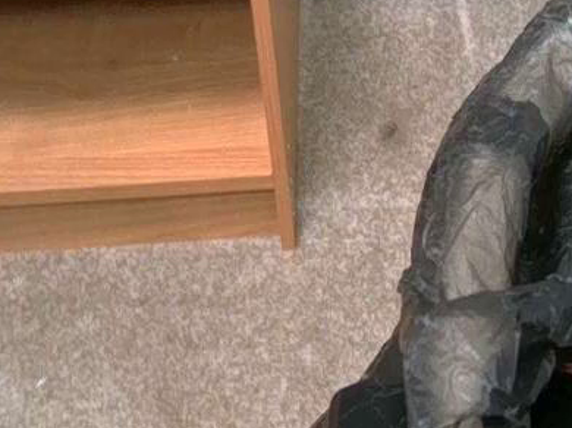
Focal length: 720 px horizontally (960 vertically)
<question>Can you tell how far the point at 471,220 is from the camera? Round it.</question>
<answer>about 12cm</answer>
<question>Can you tell how far the point at 261,246 is from the camera? Round it.</question>
<answer>about 67cm</answer>
<question>Can you tell how far the point at 404,46 is from the camera? Round it.</question>
<answer>about 80cm</answer>
<question>Can you tell how far the point at 257,170 is from the camera? Round it.</question>
<answer>about 62cm</answer>
<question>Can you tell how far the point at 301,330 is from the camera? Round it.</question>
<answer>about 61cm</answer>
<question>Can you tell how far the point at 352,361 is from the camera? Round it.</question>
<answer>about 59cm</answer>
<question>From this vantage point, how far off is the point at 184,103? Round it.</question>
<answer>about 68cm</answer>
